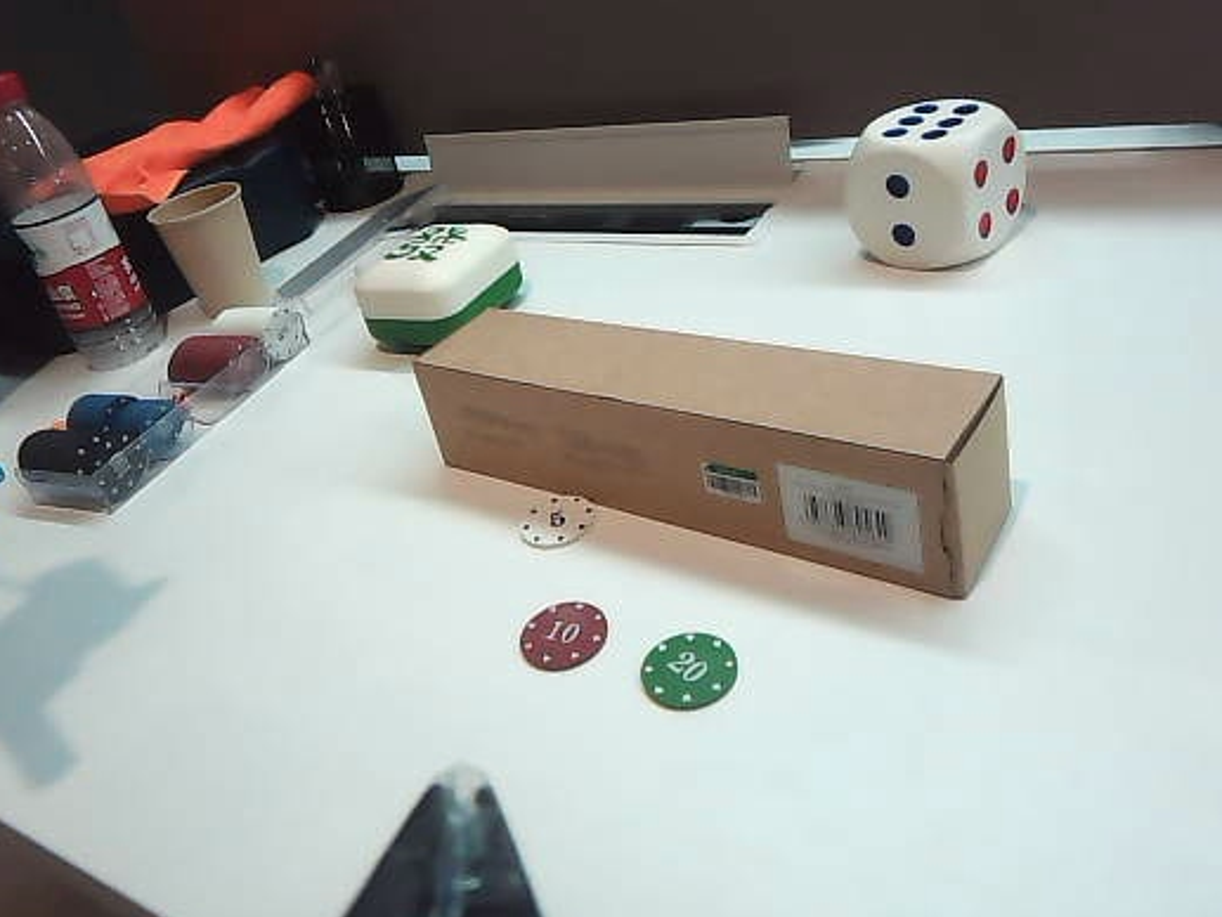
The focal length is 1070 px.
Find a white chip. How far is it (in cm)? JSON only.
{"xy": [559, 518], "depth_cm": 53.4}
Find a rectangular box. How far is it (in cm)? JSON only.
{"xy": [724, 436], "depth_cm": 45.9}
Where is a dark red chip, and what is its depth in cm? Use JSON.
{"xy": [563, 634], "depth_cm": 46.2}
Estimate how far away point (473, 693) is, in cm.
44.5
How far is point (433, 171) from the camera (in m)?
1.027
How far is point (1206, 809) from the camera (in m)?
0.328
